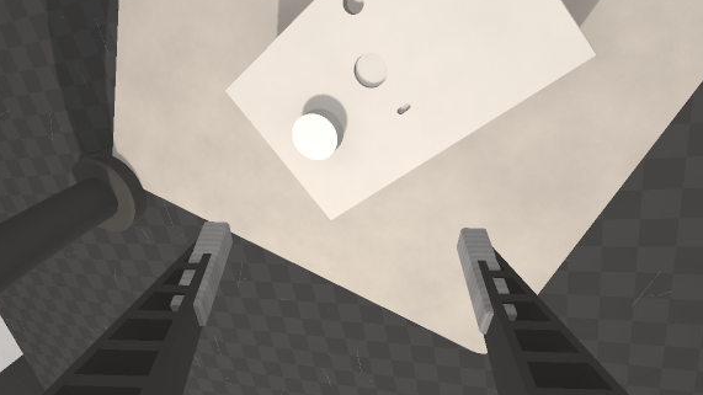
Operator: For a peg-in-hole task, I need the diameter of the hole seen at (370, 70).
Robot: 2.1 centimeters
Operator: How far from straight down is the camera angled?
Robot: 31°
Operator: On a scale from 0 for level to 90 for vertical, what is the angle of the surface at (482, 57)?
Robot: 0°
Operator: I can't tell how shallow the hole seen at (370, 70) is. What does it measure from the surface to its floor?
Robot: 0.3 centimeters
